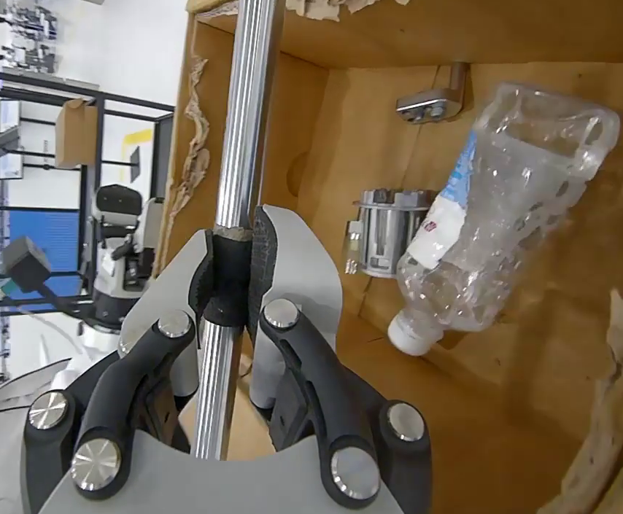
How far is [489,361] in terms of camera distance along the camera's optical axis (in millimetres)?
261

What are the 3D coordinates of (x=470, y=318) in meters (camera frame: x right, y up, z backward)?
(0.095, -0.038, -0.235)

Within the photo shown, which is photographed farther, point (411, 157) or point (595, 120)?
point (411, 157)

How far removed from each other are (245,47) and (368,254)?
18.4 cm

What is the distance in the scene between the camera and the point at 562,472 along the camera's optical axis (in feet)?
0.75

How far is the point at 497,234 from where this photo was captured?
207 millimetres

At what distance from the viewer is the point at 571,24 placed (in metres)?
0.17

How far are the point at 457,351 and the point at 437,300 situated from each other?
54mm

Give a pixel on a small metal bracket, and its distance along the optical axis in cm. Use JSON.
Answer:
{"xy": [433, 97], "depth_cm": 25.9}

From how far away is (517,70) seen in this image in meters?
0.23

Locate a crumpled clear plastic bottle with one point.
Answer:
(489, 205)

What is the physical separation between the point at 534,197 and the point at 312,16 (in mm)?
153

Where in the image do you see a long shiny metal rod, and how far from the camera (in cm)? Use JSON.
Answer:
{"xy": [246, 103], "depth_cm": 13.8}

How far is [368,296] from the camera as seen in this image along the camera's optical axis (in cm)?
33.4

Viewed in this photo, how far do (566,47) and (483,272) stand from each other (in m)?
0.13

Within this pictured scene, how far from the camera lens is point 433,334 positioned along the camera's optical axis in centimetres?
26.3

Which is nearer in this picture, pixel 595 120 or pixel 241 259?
pixel 241 259

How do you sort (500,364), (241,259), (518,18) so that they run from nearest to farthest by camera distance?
(241,259), (518,18), (500,364)

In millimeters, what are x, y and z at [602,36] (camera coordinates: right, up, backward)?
(141, 105, -173)

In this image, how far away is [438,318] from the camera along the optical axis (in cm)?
25.0
